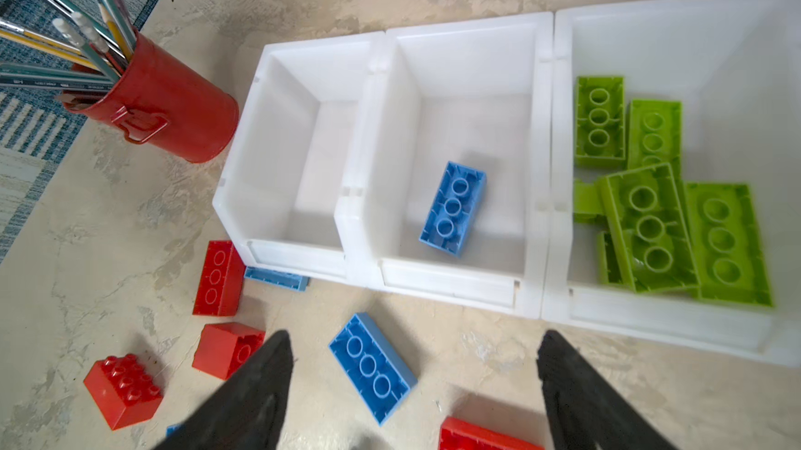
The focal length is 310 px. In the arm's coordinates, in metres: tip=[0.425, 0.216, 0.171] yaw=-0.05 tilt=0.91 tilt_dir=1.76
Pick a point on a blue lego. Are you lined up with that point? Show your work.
Blue lego: pixel (382, 379)
Going straight down, the gripper lands at: (475, 336)
Gap right in the picture ≈ -0.066 m
Gap up in the picture ≈ -0.025 m
Picture right, in the arm's axes = (cos(yaw), sin(yaw)) = (cos(-0.05), sin(-0.05)) = (0.999, -0.050)
Picture up, in the arm's axes = (-sin(yaw), cos(yaw)) = (0.050, 0.999)
Move = gap right * picture right + gap up * picture up = -0.066 * (0.999, -0.050) + (-0.025) * (0.050, 0.999) = (-0.067, -0.022) m
Goal = tip + move = (0.425, 0.216) + (-0.067, -0.022) = (0.358, 0.194) m
Distance to move = sqrt((-0.067)^2 + (-0.022)^2) = 0.071 m
Lined up (within 0.02 m)? 0.071 >= 0.02, so no
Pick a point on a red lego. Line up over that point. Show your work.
Red lego: pixel (123, 390)
Going straight down, the gripper lands at: (475, 336)
Gap right in the picture ≈ -0.310 m
Gap up in the picture ≈ -0.041 m
Picture right, in the arm's axes = (cos(yaw), sin(yaw)) = (cos(-0.05), sin(-0.05)) = (0.999, -0.050)
Picture up, in the arm's axes = (-sin(yaw), cos(yaw)) = (0.050, 0.999)
Move = gap right * picture right + gap up * picture up = -0.310 * (0.999, -0.050) + (-0.041) * (0.050, 0.999) = (-0.312, -0.025) m
Goal = tip + move = (0.425, 0.216) + (-0.312, -0.025) = (0.113, 0.191) m
Distance to move = sqrt((-0.312)^2 + (-0.025)^2) = 0.313 m
Lined up before the move (within 0.02 m)? 0.313 >= 0.02, so no
